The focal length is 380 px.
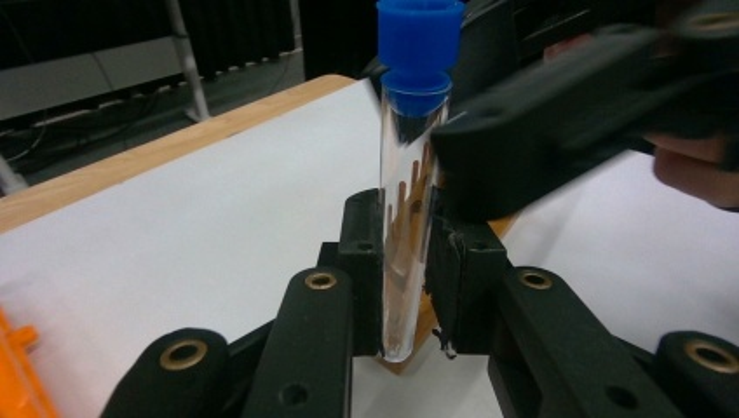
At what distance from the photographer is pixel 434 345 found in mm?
239

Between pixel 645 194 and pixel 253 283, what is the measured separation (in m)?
0.377

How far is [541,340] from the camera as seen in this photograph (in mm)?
56

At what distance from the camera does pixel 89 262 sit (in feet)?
0.939

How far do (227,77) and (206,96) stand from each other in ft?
0.914

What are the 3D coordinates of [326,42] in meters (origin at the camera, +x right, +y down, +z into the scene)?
(-0.153, -0.596, 1.347)

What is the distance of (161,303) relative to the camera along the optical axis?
259mm

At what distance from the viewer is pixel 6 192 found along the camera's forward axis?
1.310 meters

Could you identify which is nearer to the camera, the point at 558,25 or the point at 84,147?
the point at 558,25

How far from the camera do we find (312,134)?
1.477ft

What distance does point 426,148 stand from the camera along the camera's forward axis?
0.230 feet

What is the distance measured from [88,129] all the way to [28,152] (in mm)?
244

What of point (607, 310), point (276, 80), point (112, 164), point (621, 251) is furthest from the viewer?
point (276, 80)

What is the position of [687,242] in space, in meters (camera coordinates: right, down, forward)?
(0.271, 0.029, 0.320)

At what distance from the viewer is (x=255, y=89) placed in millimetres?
2122

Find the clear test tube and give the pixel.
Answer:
(406, 216)

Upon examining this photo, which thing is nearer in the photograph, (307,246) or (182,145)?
(307,246)

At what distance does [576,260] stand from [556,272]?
0.081 feet
